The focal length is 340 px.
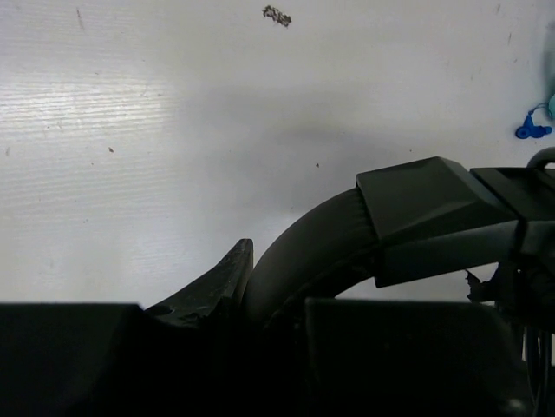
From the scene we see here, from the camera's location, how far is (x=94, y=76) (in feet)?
0.990

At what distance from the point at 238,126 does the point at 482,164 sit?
0.321 m

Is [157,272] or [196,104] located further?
[157,272]

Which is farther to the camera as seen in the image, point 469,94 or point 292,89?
point 469,94

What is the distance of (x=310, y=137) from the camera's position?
37.0cm

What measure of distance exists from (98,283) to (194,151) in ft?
0.562

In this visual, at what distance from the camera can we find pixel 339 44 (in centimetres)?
35.0

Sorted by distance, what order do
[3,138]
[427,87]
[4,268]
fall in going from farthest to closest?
[427,87] > [4,268] > [3,138]

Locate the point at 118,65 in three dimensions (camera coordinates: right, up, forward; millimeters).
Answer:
(-143, 131, 304)

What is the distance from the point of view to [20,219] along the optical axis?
31.8 centimetres

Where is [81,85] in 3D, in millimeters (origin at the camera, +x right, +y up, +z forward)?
(-175, 112, 301)

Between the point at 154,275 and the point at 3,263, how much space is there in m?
0.139

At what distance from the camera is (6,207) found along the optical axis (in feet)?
1.024

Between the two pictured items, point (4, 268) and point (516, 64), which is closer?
point (4, 268)

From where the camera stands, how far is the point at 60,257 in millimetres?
337

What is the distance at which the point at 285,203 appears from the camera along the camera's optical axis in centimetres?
38.4

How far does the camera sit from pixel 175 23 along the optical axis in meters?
0.307

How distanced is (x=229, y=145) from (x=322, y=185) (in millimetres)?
114

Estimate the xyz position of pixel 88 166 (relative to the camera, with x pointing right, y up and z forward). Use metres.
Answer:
(-0.180, 0.043, 0.321)

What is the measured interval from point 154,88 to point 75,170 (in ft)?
0.353

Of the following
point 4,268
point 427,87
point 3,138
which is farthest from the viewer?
point 427,87

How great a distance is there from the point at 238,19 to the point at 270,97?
0.252 ft

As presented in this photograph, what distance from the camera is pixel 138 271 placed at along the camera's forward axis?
14.22 inches
